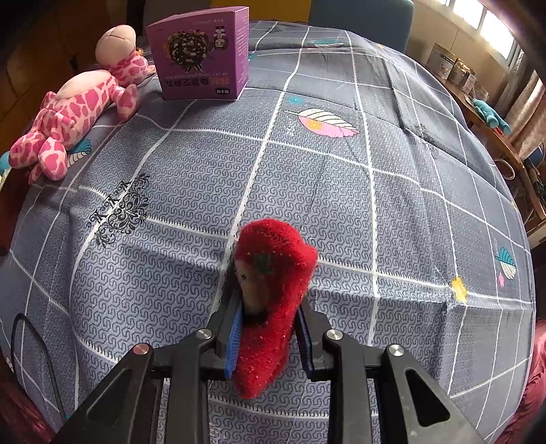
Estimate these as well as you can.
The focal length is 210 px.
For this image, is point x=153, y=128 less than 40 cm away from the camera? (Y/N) Y
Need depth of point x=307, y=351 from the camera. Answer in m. About 0.073 m
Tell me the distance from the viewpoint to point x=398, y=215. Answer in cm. About 15.8 cm
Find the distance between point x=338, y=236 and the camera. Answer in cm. About 14.5 cm
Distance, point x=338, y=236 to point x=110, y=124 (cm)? About 30.7 cm
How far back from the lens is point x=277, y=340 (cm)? About 9.3 cm
